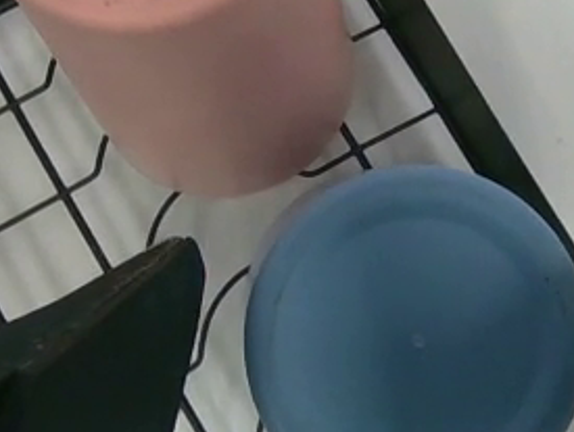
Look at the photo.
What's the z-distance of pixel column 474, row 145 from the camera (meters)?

0.261 meters

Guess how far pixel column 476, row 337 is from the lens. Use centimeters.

13.7 centimeters

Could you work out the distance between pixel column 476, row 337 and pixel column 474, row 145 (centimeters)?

13.5 centimeters

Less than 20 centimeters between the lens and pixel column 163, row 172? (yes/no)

no

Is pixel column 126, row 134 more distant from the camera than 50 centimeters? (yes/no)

no

